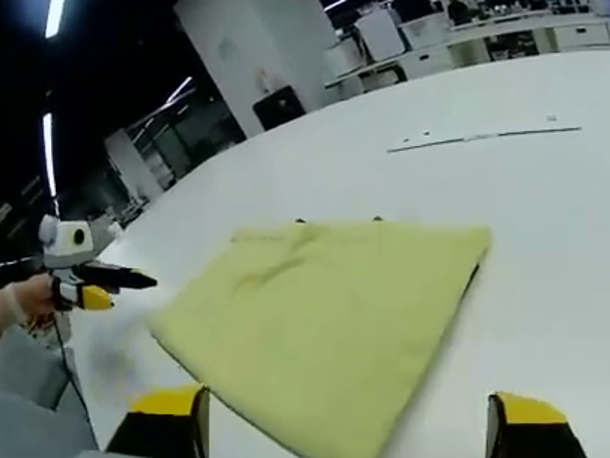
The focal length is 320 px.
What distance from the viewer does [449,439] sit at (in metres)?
0.119

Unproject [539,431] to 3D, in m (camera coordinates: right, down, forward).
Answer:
(0.067, 0.059, 0.059)

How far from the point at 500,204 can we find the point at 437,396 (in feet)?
0.632

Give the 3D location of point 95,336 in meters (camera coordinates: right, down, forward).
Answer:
(-0.444, 0.212, 0.531)

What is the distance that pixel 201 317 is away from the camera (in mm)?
347

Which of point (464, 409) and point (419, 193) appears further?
point (419, 193)

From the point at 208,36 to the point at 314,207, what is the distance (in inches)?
128.93

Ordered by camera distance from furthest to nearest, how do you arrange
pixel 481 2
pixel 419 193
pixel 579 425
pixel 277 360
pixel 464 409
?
pixel 481 2, pixel 419 193, pixel 277 360, pixel 464 409, pixel 579 425

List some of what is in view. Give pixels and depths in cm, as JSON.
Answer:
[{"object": "garment", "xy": [326, 320], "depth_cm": 23.3}, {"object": "thin pale strip", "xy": [484, 137], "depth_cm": 36.5}]

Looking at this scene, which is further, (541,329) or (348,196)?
(348,196)

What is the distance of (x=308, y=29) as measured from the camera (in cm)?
279.9

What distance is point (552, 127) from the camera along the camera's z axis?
30.1 cm

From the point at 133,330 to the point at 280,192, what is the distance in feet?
1.162

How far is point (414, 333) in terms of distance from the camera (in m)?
0.179

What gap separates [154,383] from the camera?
0.298 meters

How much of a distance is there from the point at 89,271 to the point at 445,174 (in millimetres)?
507

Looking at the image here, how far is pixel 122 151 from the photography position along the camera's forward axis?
17.243 ft

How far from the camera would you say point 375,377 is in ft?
0.558
